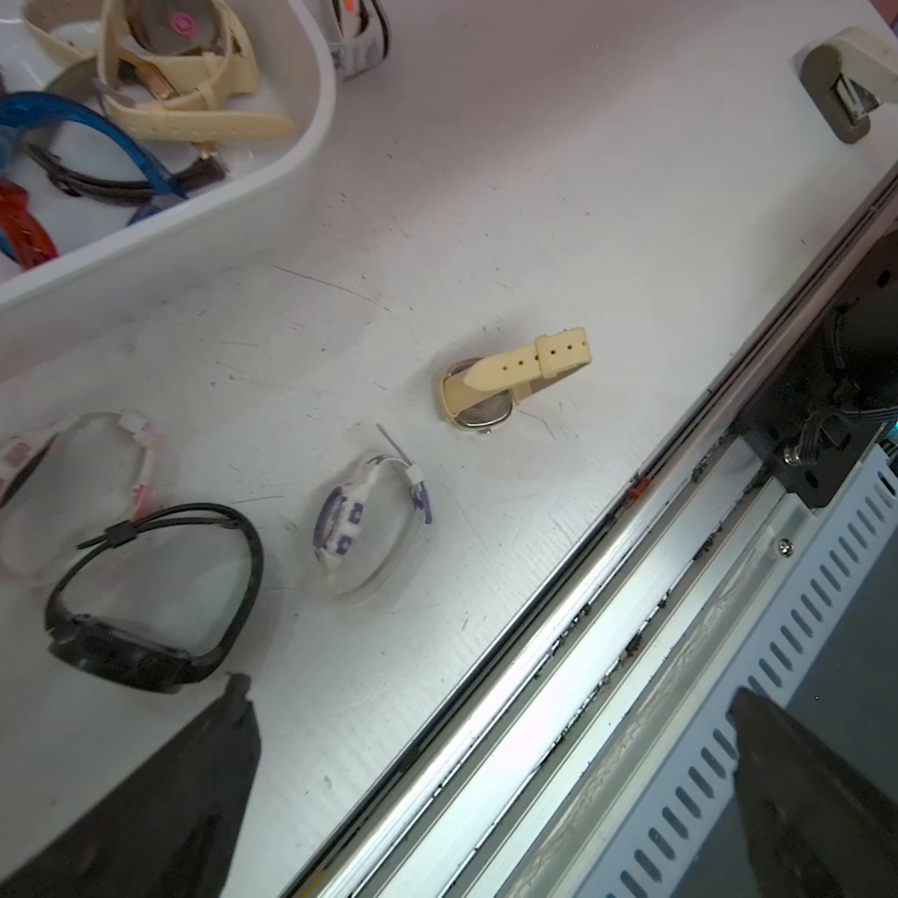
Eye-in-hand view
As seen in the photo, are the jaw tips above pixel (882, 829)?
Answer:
yes
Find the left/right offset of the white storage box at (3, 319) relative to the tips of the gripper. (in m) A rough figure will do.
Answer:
0.16 left
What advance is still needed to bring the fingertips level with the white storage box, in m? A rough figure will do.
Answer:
0.10
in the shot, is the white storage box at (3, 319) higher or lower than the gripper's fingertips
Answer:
higher
